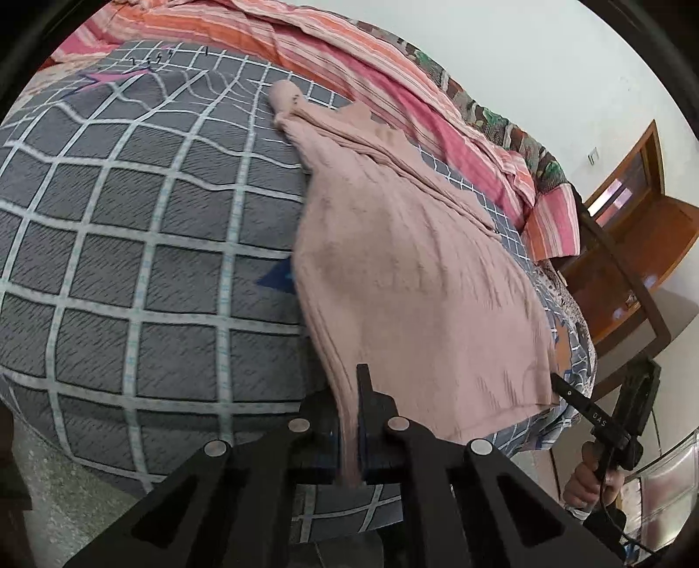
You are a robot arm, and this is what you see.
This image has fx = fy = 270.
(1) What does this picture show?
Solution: A wide-angle view of a bed with a dark checked cover, where black gripper jaws are at the edge of a spread-out pink garment and a hand holds another black gripper on the right, with striped bedding behind.
(2) How far off is point <474, 255> from whoever took this picture in centimetres?
Solution: About 24.3 centimetres.
(3) Is point <370, 169> more in the foreground than point <534, 209>? Yes or no?
Solution: Yes.
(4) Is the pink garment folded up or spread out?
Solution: Spread out flat
(5) Compared with the pale pink knitted garment at <406, 280>, is the grey checked bedcover at <130, 262> closer to the camera? Yes or no?
Solution: Yes.
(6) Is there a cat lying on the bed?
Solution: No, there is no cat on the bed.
